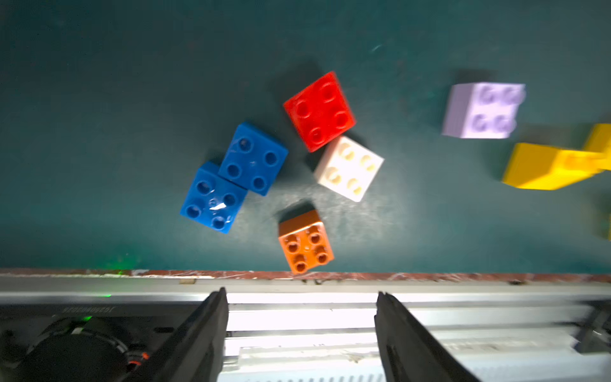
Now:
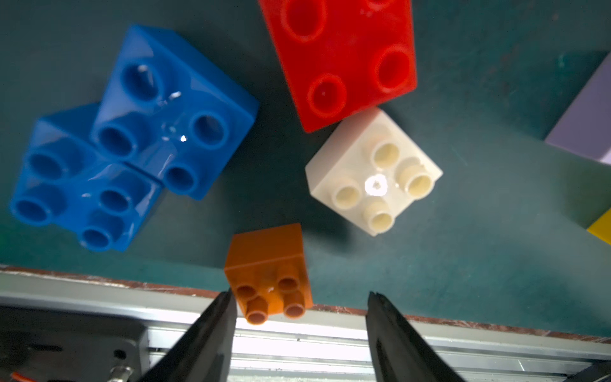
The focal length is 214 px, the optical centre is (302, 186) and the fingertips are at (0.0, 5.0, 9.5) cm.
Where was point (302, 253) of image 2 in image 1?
[321, 220]
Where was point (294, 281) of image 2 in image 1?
[319, 236]
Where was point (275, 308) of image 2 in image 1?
[311, 260]
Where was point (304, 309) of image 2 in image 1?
[328, 256]
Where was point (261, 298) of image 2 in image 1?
[301, 253]
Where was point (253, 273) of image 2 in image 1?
[295, 236]
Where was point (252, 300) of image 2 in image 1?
[297, 254]
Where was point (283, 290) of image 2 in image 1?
[313, 244]
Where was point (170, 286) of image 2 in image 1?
[240, 272]
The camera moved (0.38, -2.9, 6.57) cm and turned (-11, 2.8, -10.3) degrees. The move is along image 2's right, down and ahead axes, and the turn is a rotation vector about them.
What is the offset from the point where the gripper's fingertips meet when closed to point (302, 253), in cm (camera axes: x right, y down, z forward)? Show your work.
In image 1: (321, 220)
Lens distortion: small
With the camera's turn undone = (321, 220) rotated by (11, -2.8, 10.3) degrees = (308, 181)
Parallax in y = 181 - 253 = -72 px
Pixels from centre = 181 - 186 = -5 px
Depth = (focal length · move down - pixels from centre · move ahead) / parallax = (214 · (-2.9) - (-5) · 6.57) / (-72) = (-620.6 - (-32.85)) / (-72) = -587.75 / (-72) = 8.2 cm
Right of the camera ≈ 0.0 cm
Down from the camera ≈ 2.4 cm
From the fingertips = (right, down, depth) - fingertips = (0.0, 2.4, 8.2) - (0.0, 5.0, 9.5) = (0.0, -2.6, -1.3) cm
Is that point where the fingertips would close? no
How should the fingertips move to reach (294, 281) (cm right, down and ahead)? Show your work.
In image 1: (319, 236)
Lens distortion: small
With the camera's turn undone = (319, 236) rotated by (11, -2.8, 10.3) degrees = (303, 195)
Parallax in y = 195 - 281 = -86 px
Pixels from centre = 195 - 186 = 9 px
Depth = (focal length · move down - pixels from centre · move ahead) / parallax = (214 · (-2.9) - 9 · 6.57) / (-86) = (-620.6 - 59.13) / (-86) = -679.73 / (-86) = 7.9 cm
Right of the camera ≈ -0.3 cm
Down from the camera ≈ 3.3 cm
From the fingertips = (right, down, depth) - fingertips = (-0.3, 3.3, 7.9) - (0.0, 5.0, 9.5) = (-0.3, -1.7, -1.6) cm
Is that point where the fingertips would close? no
